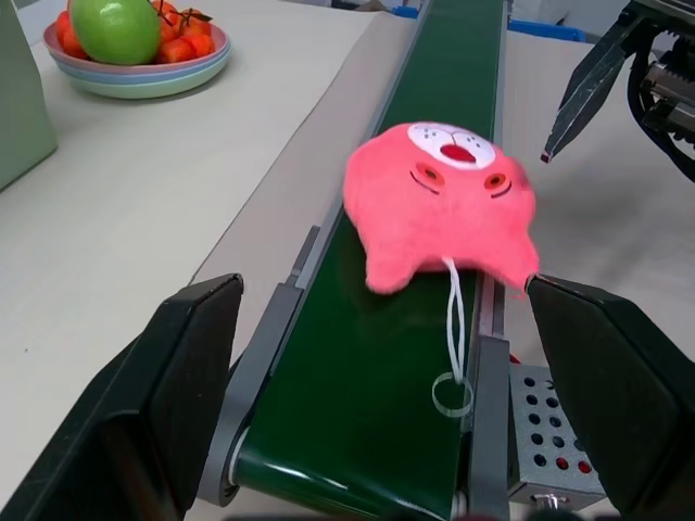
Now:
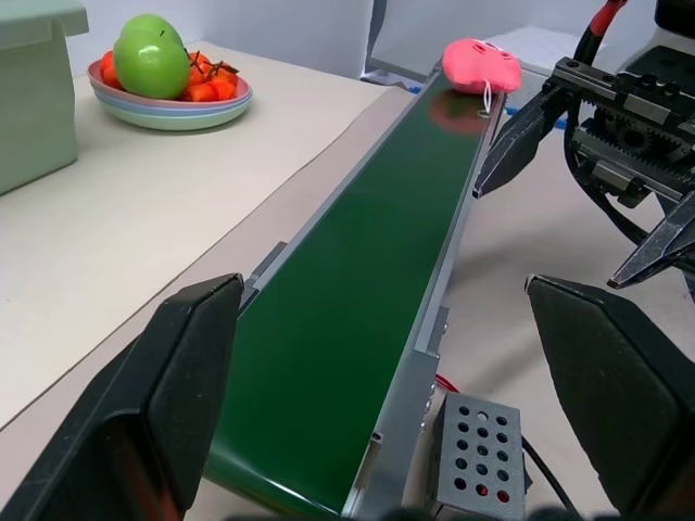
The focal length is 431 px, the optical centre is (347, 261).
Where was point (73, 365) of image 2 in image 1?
hidden
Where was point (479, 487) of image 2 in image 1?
[559, 461]
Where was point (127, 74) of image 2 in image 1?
[91, 40]
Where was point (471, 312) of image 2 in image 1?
hidden
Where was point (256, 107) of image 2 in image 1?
[237, 59]
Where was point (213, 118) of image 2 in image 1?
[193, 79]
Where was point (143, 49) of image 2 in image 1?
[105, 8]
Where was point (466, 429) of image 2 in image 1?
[535, 401]
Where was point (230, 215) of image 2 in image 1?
[237, 189]
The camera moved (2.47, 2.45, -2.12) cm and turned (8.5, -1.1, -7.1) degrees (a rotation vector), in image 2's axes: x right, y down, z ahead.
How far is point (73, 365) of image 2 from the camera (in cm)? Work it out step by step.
Same point in image 1: hidden, so can't triangulate
Depth: about 24.8 cm
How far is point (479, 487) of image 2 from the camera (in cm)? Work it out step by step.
Same point in image 1: (559, 461)
Lens distortion: small
With the camera's turn undone = (559, 461) rotated by (-8.5, 1.1, 7.1) degrees = (556, 576)
Parallax in y = 576 - 487 = 89 px
Pixels from centre = 576 - 261 = 315 px
Depth = (focal length * move down - pixels from centre * move ahead) / parallax = (431 * 2.45 - 315 * (-2.12)) / 89 = (1055.95 - (-667.8)) / 89 = 1723.75 / 89 = 19.4 cm
